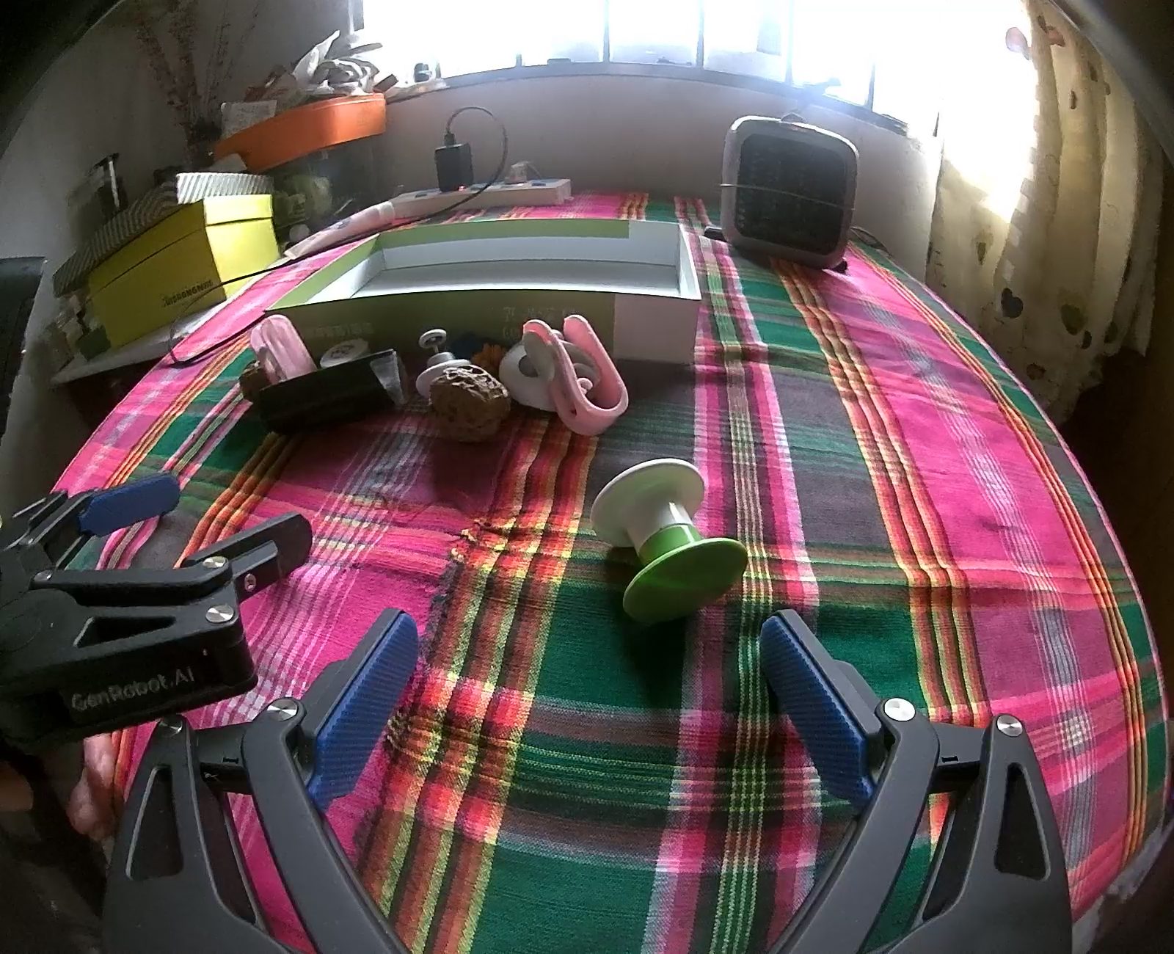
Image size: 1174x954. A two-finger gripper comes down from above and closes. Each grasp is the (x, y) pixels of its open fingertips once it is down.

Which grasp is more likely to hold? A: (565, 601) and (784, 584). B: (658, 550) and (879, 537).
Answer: A

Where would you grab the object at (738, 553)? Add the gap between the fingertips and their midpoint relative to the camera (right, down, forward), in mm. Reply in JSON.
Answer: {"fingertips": [[535, 605], [809, 586]], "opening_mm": 78, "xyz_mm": [26, 28, 116]}

